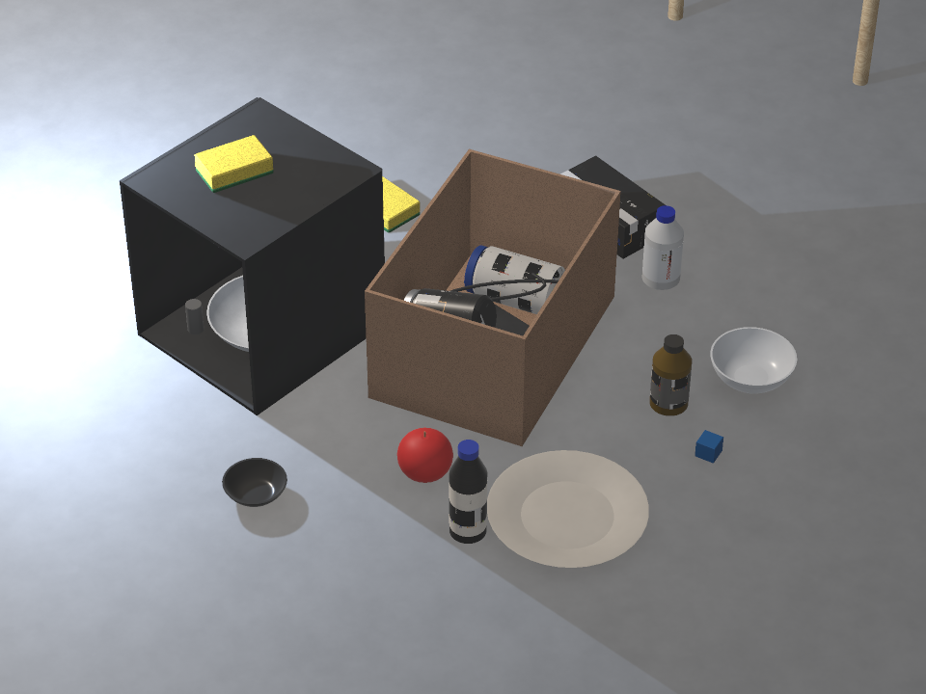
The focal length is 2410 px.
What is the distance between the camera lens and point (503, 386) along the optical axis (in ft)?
11.768

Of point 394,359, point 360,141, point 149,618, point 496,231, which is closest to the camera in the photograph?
point 149,618

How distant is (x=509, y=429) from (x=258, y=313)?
41.9 cm

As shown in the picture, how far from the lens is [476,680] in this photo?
10.876 ft

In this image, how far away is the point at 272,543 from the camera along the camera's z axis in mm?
3505

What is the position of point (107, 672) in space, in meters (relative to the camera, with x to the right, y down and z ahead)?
(-0.491, 0.450, 3.325)

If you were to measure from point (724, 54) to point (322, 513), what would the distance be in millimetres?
1350

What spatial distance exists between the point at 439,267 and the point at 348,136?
1.551 ft

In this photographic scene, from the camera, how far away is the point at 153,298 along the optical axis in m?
3.814

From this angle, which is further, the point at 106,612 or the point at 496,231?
the point at 496,231

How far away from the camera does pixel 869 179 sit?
4137 mm

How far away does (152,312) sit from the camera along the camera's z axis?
383.0cm

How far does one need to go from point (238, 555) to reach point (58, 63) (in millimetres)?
1284

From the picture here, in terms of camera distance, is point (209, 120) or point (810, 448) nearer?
point (810, 448)

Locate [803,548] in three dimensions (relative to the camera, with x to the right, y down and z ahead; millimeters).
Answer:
(495, 294, 3499)

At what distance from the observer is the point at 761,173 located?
4.148 m

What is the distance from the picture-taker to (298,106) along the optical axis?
428.9cm
